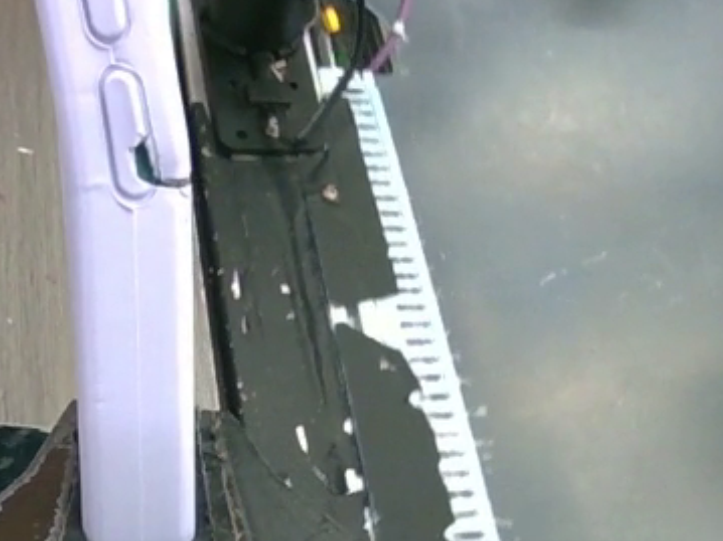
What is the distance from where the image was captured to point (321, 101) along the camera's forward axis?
0.568 m

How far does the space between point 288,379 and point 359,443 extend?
50mm

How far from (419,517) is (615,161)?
0.304 metres

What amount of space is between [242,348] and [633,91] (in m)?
0.372

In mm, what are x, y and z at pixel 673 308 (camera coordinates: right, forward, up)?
(187, 588, -25)

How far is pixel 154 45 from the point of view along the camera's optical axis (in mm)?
80

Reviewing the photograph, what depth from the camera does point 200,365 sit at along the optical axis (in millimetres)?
458

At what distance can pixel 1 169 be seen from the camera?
473 mm

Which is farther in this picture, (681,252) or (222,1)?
(681,252)

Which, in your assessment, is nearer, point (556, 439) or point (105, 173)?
point (105, 173)

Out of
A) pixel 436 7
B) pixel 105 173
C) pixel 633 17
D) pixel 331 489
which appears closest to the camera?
pixel 105 173

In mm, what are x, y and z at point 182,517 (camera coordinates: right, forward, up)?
(-18, 86, -25)

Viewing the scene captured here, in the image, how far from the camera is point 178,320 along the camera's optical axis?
83mm

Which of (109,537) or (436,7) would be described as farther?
(436,7)

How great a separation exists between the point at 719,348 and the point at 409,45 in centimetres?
27.9

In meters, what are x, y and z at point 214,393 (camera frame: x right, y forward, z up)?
(-0.078, 0.453, -0.065)

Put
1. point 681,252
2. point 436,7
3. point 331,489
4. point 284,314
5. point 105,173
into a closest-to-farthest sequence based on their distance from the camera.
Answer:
point 105,173
point 331,489
point 284,314
point 681,252
point 436,7

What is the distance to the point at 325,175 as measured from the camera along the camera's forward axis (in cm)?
54.6

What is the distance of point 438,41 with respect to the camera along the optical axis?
2.112 feet

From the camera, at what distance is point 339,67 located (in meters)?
0.593

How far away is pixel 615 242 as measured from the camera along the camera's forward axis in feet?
1.968

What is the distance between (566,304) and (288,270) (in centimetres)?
17.3

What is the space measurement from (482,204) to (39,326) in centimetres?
28.9
